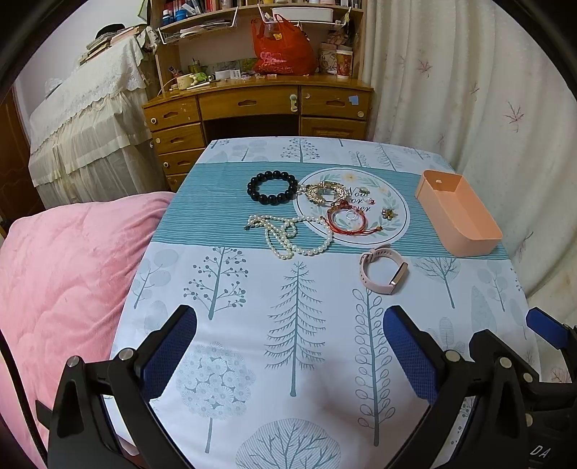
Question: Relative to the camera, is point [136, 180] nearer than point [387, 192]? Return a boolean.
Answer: False

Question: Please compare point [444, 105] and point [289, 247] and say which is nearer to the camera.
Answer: point [289, 247]

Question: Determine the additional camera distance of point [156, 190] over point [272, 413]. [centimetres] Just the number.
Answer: 106.1

